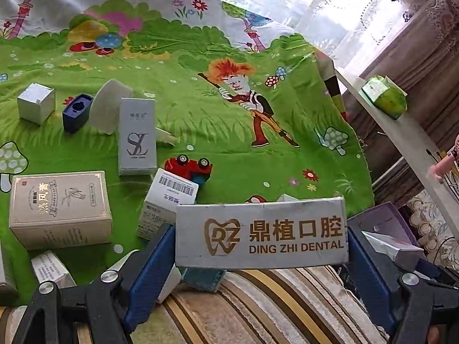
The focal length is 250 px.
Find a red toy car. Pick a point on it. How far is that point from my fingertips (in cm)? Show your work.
Where the fingertips would meet: pixel (258, 224), depth ≈ 13.1 cm
Red toy car: pixel (187, 166), depth ≈ 27.4 cm
Ahead = object depth − fingertip depth = 27.4 − 13.1 = 14.3 cm
Right of the fingertips ≈ -8.1 cm
Down from the fingertips ≈ -2.7 cm
Total distance = √(ahead² + right² + down²) = √(14.3² + (-8.1)² + (-2.7)²) = 16.7 cm
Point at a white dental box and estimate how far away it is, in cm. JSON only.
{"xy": [261, 234], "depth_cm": 10.1}
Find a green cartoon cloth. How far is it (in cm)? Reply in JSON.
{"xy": [223, 123], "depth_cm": 41.4}
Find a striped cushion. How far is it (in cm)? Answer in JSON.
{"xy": [243, 332], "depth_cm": 14.4}
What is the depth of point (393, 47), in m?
0.854
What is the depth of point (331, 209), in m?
0.103
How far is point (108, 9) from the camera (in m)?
0.391
